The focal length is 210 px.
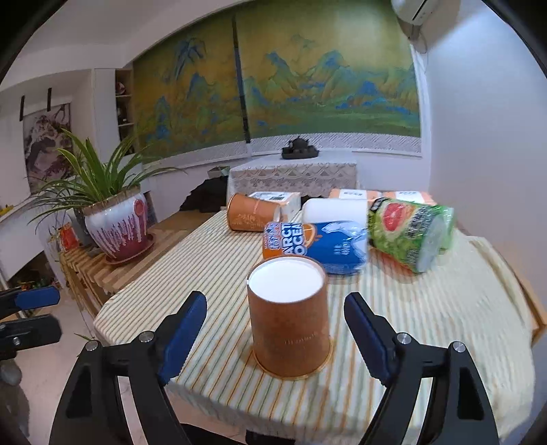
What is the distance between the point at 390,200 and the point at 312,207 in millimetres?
116

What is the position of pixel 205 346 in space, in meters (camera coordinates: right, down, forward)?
(-0.070, 0.109, 0.183)

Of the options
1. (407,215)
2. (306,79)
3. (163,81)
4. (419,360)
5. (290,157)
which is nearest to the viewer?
(419,360)

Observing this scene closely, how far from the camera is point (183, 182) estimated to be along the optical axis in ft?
6.944

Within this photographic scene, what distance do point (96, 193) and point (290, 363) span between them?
0.470 meters

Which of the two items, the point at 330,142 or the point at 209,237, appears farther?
the point at 330,142

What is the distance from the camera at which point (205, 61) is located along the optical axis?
4.596 ft

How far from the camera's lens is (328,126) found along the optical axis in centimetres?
148.9

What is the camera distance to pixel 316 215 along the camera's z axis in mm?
295

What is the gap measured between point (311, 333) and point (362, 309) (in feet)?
0.177

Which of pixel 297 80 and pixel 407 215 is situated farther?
pixel 297 80

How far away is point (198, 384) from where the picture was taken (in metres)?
0.143

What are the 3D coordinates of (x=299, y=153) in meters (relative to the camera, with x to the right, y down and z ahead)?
(0.149, -0.501, 1.201)

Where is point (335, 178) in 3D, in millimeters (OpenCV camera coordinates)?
(305, -295, 1006)

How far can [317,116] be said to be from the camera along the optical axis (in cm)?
147.4

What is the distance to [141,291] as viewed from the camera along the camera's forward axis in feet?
0.873

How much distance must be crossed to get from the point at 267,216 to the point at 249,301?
0.782 ft

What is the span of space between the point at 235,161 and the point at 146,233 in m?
1.559

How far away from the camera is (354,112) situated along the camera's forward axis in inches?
54.02

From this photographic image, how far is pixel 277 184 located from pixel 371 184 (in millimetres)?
942

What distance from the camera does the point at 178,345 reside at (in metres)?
0.073

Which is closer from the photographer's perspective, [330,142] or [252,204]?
[252,204]

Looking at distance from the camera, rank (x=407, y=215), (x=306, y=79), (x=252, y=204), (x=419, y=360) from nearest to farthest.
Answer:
(x=419, y=360) < (x=407, y=215) < (x=252, y=204) < (x=306, y=79)
